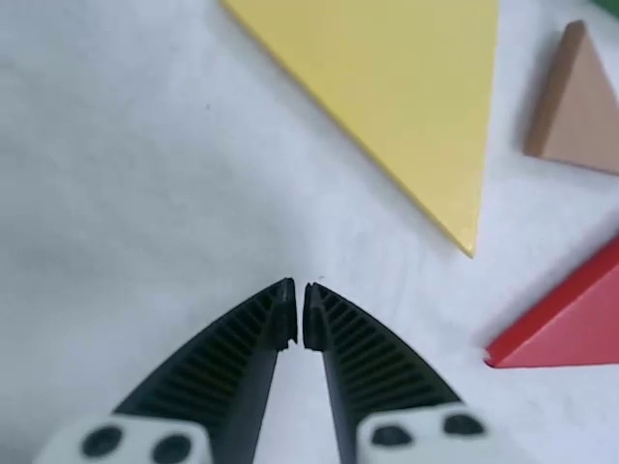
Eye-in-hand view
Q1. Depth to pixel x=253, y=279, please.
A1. around 127 mm

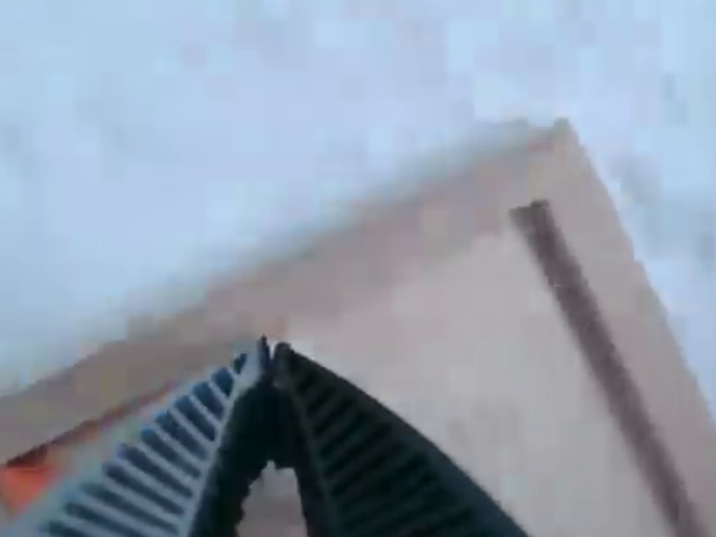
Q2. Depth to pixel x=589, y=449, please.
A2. around 140 mm

